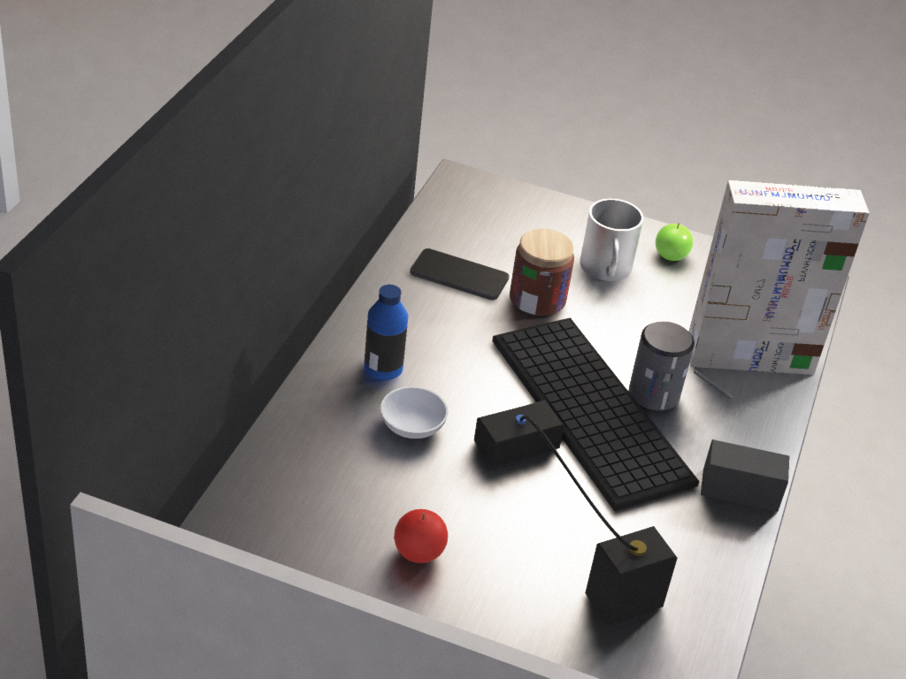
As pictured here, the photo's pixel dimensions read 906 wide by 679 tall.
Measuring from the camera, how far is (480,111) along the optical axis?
383.9cm

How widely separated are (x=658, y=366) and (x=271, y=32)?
2.264 ft

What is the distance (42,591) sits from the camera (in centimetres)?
165.4

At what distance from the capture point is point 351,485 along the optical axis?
6.277 ft

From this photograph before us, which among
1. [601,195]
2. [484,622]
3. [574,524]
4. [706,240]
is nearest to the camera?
[484,622]

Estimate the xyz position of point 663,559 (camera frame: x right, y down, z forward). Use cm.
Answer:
(24.7, 25.9, 174.2)

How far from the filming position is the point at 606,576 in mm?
1748

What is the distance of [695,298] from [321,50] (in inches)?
28.24

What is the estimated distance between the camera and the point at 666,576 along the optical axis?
1.764 m

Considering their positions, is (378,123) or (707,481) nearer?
(707,481)

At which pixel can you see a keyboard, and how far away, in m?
(595, 414), 2.037 m

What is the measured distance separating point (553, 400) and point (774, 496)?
12.90 inches

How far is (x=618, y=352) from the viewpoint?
2.169 metres

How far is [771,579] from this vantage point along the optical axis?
270.6 cm

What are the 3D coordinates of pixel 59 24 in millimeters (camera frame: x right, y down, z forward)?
(-1055, -846, 3970)

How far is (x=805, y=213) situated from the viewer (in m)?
1.983

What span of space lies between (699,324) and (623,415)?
7.50 inches

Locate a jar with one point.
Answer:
(541, 271)

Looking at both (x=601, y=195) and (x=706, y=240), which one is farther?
(x=601, y=195)
